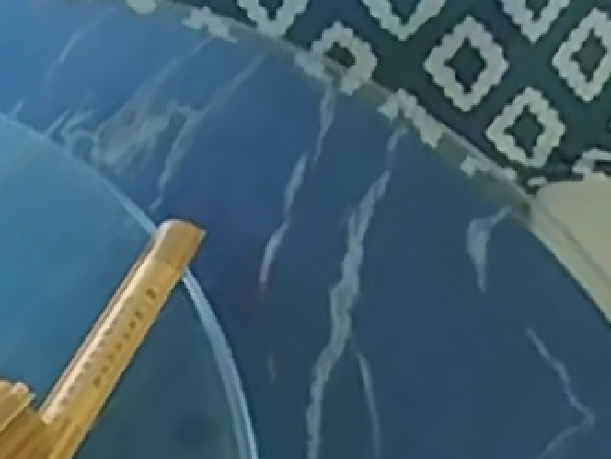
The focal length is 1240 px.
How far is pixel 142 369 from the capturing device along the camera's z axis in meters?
0.622

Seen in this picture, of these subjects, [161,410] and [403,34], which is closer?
[161,410]

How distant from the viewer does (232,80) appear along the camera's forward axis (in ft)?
3.090

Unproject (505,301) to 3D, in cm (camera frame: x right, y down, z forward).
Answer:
(11.6, 4.2, 72.8)

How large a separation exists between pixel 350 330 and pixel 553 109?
730mm

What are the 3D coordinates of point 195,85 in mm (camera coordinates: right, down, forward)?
(-82, -107, 923)

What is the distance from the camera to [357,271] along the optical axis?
744 millimetres

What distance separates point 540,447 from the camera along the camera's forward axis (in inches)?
25.09

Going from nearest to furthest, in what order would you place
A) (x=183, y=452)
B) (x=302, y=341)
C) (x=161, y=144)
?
(x=183, y=452) < (x=302, y=341) < (x=161, y=144)

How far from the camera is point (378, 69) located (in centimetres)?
133.5

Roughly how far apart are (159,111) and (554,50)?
0.600 metres

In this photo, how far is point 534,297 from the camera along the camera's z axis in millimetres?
732

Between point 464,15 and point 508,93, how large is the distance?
0.362 ft

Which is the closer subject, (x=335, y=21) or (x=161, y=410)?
(x=161, y=410)

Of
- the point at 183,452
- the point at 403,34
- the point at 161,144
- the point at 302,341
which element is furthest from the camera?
the point at 403,34

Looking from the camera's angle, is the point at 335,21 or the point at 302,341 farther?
the point at 335,21

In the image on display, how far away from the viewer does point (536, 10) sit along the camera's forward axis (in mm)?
1311

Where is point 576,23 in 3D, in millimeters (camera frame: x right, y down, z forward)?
(289, -220, 1344)

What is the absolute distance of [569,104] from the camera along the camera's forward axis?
1.367 m

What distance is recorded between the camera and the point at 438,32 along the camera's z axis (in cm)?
131.3

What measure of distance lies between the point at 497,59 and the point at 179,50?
47.9 centimetres

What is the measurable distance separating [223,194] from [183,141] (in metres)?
0.063

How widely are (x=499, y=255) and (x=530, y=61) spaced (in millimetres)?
631
